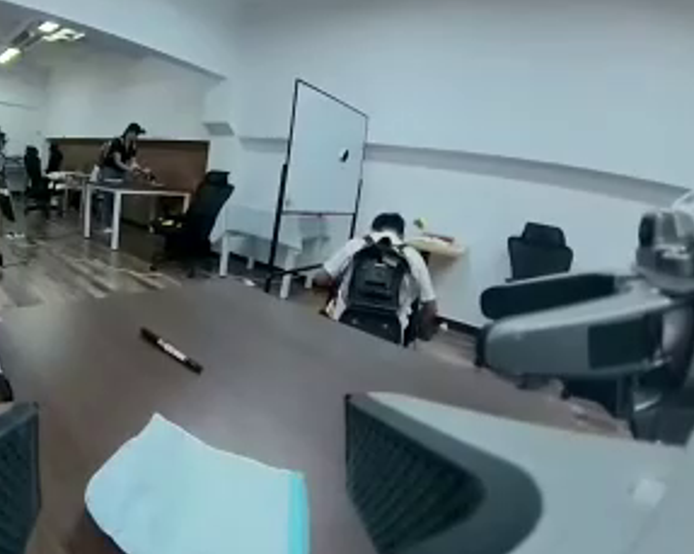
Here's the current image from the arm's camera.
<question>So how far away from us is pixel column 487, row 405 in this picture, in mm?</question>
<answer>It's 609 millimeters away.</answer>
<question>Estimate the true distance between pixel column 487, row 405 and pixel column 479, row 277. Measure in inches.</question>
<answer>The distance is about 103.4 inches.</answer>
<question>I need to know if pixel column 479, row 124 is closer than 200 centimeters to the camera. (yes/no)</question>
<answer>no</answer>
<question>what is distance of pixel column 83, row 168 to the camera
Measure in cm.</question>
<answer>Around 386.4 centimeters.</answer>
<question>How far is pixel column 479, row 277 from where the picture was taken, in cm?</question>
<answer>I'd say 309.3 centimeters.</answer>
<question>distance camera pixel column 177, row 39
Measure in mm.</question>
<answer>Its depth is about 2569 millimeters.</answer>
